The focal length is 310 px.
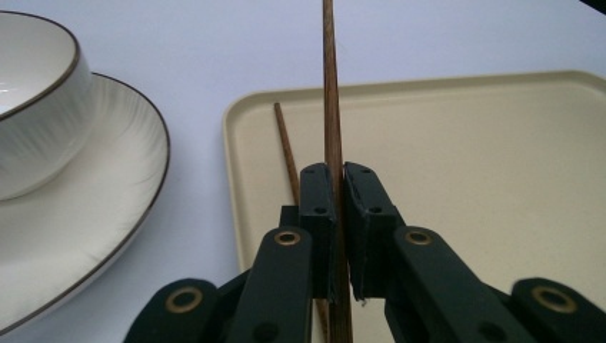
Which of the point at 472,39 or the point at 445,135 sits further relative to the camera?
the point at 472,39

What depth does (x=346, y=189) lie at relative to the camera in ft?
0.307

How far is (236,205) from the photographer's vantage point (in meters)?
0.177

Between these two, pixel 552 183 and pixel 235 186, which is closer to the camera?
pixel 235 186

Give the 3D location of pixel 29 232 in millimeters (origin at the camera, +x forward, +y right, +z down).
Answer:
(160, -143, 32)

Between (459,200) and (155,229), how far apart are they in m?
0.190

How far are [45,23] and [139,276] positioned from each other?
0.491ft

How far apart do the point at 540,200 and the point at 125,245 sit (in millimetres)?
255

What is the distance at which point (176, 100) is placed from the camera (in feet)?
0.804

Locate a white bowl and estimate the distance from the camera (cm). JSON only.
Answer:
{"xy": [33, 107], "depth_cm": 12.9}

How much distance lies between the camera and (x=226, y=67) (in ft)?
0.919

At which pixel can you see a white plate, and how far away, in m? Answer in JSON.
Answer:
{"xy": [86, 215], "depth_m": 0.169}

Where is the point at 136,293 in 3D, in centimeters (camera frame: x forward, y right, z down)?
(15.2, -8.2, 6.0)

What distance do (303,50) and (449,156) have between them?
174mm

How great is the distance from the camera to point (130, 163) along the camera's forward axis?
0.628 feet

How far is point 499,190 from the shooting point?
0.214 meters

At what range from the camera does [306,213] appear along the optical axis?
0.076m

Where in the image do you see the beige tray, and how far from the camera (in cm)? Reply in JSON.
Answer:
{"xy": [485, 156], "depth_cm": 23.5}

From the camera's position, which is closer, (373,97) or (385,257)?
(385,257)

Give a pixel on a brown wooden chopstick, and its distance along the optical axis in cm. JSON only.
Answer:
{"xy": [329, 79], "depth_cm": 13.9}

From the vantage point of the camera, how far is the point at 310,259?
0.064m
